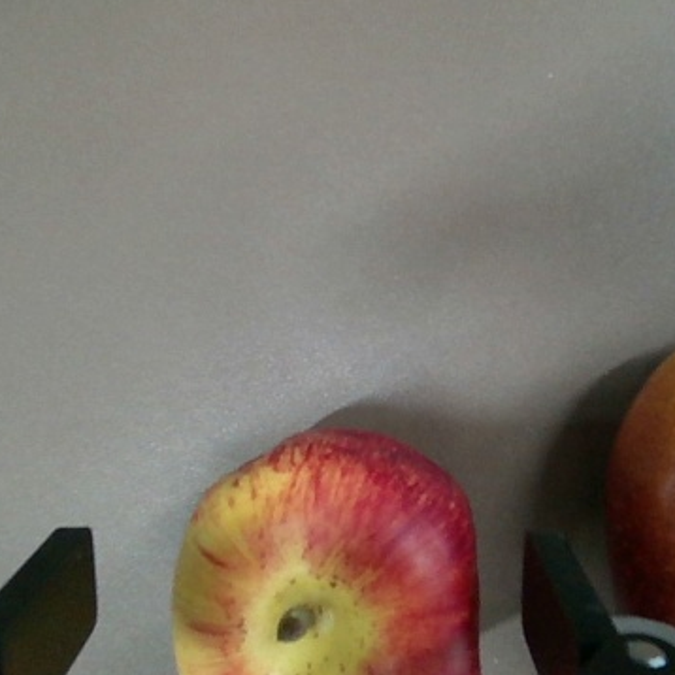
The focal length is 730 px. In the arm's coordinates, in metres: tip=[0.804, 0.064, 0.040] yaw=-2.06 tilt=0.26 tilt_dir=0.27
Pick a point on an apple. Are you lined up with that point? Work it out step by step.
Apple: at (325, 583)
Spot straight below the gripper: (308, 571)
Error right in the image: about 0.009 m
Error up in the image: about 0.005 m
Image right, in the arm's axes = (cos(yaw), sin(yaw)) = (cos(-2.06), sin(-2.06)) = (-0.470, -0.883)
Image up, in the arm's axes = (-sin(yaw), cos(yaw)) = (0.883, -0.470)
Move = error right * image right + error up * image up = 0.009 * (-0.470, -0.883) + 0.005 * (0.883, -0.470) = (0.000, -0.010) m
Target = tip + move = (0.804, 0.064) + (0.000, -0.010) = (0.804, 0.054) m
Length of the move = sqrt(0.000^2 + (-0.010)^2) = 0.010 m
Lined up (within 0.02 m)? 0.010 < 0.02, so yes
